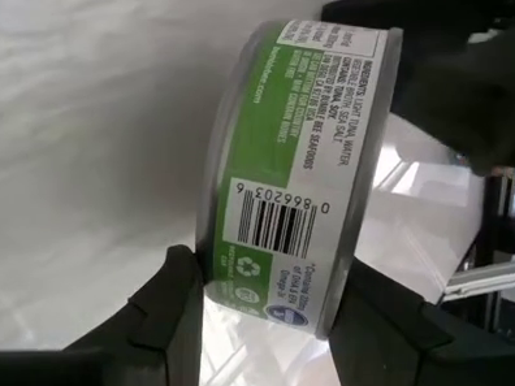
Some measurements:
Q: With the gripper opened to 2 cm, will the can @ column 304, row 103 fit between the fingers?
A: No.
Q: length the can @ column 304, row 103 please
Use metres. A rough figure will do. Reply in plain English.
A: Based on the photo, the length of the can @ column 304, row 103 is estimated at 0.06 m.
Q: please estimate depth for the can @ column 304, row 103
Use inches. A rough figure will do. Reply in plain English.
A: The can @ column 304, row 103 lies at roughly 3 in from the camera.
